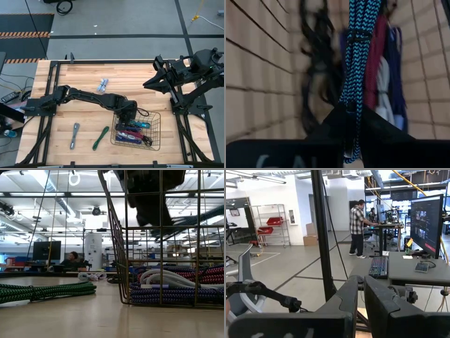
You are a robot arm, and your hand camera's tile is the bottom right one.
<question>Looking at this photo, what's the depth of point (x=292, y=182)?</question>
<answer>542 centimeters</answer>
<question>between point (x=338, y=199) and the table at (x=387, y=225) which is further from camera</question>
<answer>point (x=338, y=199)</answer>
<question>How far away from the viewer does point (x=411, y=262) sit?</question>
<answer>122 centimeters</answer>
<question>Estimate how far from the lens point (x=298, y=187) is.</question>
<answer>560 centimeters</answer>
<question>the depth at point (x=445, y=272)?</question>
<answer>101 centimeters</answer>
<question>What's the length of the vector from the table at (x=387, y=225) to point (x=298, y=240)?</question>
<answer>371 centimeters</answer>
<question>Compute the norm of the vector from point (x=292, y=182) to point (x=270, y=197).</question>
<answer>102 centimeters</answer>
